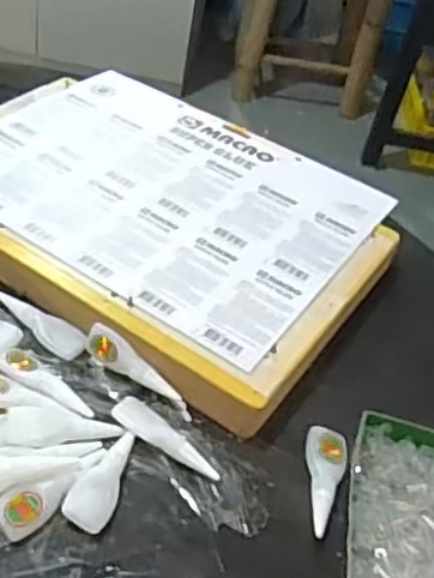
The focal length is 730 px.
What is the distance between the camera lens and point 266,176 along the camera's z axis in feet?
2.404

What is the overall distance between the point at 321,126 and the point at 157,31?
63.9cm

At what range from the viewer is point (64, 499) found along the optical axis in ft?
1.510

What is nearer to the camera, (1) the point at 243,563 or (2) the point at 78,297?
(1) the point at 243,563

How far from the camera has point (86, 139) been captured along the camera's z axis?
0.726m

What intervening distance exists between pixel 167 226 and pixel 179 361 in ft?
0.499

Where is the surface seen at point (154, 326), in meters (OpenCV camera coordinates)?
(-0.049, 0.029, 0.557)

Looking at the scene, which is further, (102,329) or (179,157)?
(179,157)

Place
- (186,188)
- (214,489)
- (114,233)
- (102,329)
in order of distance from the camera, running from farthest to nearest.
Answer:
1. (186,188)
2. (114,233)
3. (102,329)
4. (214,489)

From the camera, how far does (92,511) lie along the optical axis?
458mm

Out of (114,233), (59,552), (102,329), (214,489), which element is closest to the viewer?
(59,552)

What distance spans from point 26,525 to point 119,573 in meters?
0.064

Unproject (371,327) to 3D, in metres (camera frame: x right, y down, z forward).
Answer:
(0.128, 0.032, 0.636)

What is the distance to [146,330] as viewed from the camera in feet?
1.819

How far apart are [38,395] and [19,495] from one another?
3.15 inches

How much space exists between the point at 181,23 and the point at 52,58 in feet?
1.506

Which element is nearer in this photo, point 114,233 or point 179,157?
point 114,233

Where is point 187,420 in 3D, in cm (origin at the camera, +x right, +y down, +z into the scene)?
(-2.3, 9.7, 54.4)

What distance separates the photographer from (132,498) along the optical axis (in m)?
0.486

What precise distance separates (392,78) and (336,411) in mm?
2043

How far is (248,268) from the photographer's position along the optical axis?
0.625 m

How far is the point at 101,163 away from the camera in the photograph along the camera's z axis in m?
0.701

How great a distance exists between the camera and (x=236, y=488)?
50.9cm
